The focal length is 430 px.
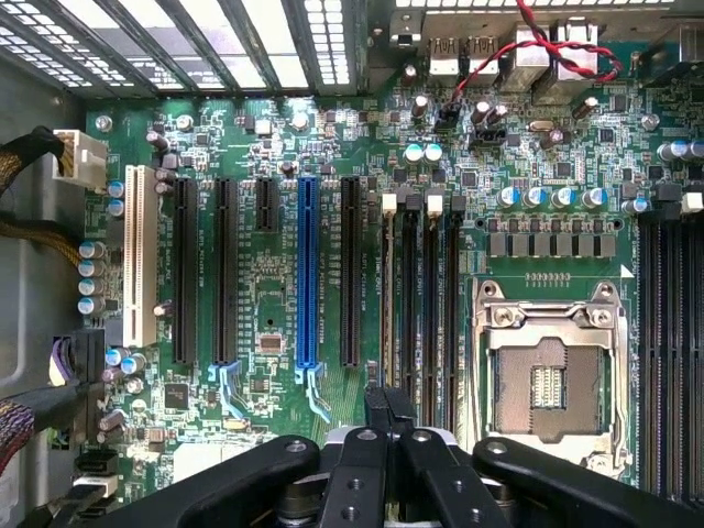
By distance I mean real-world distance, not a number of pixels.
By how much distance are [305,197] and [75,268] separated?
0.404ft

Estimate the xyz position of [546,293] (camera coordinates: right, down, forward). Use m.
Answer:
(0.095, 0.012, 0.210)

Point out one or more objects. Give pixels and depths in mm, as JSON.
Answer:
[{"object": "processor socket", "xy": [547, 375], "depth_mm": 209}, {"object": "ram", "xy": [388, 281], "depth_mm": 209}]

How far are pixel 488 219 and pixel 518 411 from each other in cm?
9.5

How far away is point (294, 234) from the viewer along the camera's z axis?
0.216 metres

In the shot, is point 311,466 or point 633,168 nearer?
point 311,466

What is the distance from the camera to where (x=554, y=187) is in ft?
0.693

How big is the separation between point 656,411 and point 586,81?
15.7cm

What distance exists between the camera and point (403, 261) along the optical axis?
0.212 metres

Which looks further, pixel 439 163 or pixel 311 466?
pixel 439 163

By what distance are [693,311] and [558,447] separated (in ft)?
0.302

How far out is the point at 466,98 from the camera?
0.697ft

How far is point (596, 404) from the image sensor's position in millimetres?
207

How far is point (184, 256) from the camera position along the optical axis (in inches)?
8.37

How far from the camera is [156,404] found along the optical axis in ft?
0.714

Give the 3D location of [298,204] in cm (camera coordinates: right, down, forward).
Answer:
(-2.5, -3.1, 21.0)

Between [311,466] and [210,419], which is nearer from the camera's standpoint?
[311,466]

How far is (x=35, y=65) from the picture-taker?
185 millimetres
